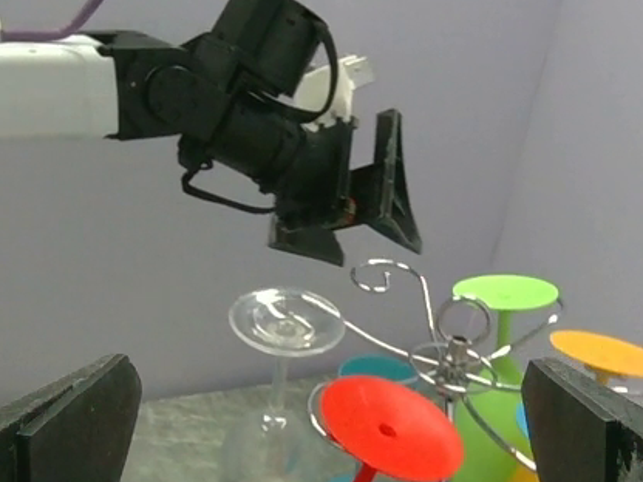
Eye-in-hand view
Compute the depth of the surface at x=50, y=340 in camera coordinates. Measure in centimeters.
I'd say 78.7 cm.
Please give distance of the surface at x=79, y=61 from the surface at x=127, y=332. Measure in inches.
The distance is about 19.2 in.
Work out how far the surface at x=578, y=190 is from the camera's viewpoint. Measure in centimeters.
Maybe 89.7 cm.
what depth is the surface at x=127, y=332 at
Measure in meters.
That's 0.827 m.
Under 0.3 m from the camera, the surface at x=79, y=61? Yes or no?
no
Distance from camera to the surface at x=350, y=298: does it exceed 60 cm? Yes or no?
yes
